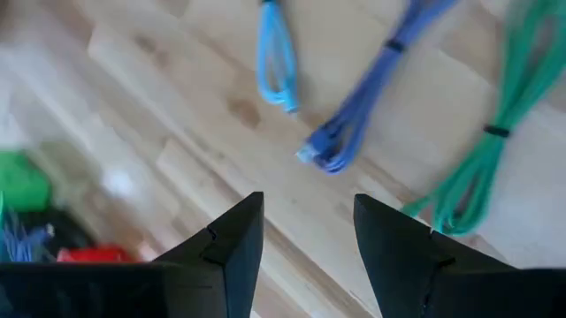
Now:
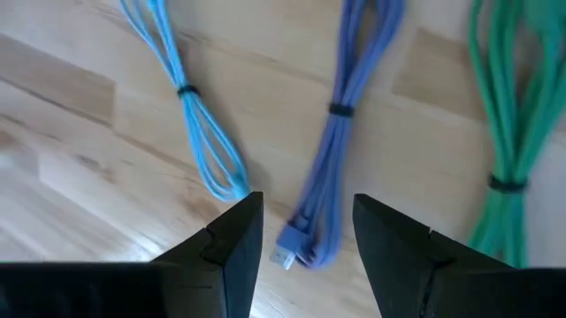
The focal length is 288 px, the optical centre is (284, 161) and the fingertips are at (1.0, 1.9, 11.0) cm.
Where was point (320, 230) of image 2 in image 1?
[342, 144]
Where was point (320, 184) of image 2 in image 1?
[355, 106]
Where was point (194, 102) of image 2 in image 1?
[271, 13]
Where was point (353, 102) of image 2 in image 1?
[405, 42]
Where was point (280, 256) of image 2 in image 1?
[305, 152]
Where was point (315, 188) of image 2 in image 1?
[350, 108]
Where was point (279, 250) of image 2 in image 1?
[305, 147]
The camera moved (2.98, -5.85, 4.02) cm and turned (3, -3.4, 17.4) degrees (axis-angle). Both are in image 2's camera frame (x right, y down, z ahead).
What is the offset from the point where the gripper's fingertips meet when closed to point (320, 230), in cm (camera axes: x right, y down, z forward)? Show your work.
Same point in image 1: (342, 144)
Lens distortion: small
Corrected for the turn = (342, 144) rotated by (-3, 3.4, -17.4) degrees = (354, 139)
Shift in y = 139 − 230 = -91 px
Pixels from centre = 139 − 161 = -22 px
Depth = (focal length × move down − pixels from centre × move ahead) / shift = (288 × (-5.85) − (-22) × 4.02) / (-91) = (-1684.8 − (-88.44)) / (-91) = -1596.36 / (-91) = 17.5 cm
Right of the camera = (x − centre x) × depth / focal length = (320 − 284) × 17.5 / 288 = 2.2 cm
Down from the camera = (y − centre y) × depth / focal length = (230 − 161) × 17.5 / 288 = 4.2 cm
From the fingertips = (right, down, depth) − fingertips = (2.2, 4.2, 17.5) − (1.0, 1.9, 11.0) = (1.2, 2.3, 6.5) cm
Is that point where the fingertips would close? no
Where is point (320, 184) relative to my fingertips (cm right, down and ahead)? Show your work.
Same point in image 1: (355, 106)
Lens distortion: small
Corrected for the turn = (355, 106) rotated by (-3, 3.4, -17.4) degrees = (355, 99)
Shift in y = 99 − 184 = -85 px
Pixels from centre = 99 − 161 = -62 px
Depth = (focal length × move down − pixels from centre × move ahead) / shift = (288 × (-5.85) − (-62) × 4.02) / (-85) = (-1684.8 − (-249.24)) / (-85) = -1435.56 / (-85) = 16.9 cm
Right of the camera = (x − centre x) × depth / focal length = (320 − 284) × 16.9 / 288 = 2.1 cm
Down from the camera = (y − centre y) × depth / focal length = (184 − 161) × 16.9 / 288 = 1.3 cm
From the fingertips = (right, down, depth) − fingertips = (2.1, 1.3, 16.9) − (1.0, 1.9, 11.0) = (1.1, -0.6, 5.9) cm
Is that point where the fingertips would close? no
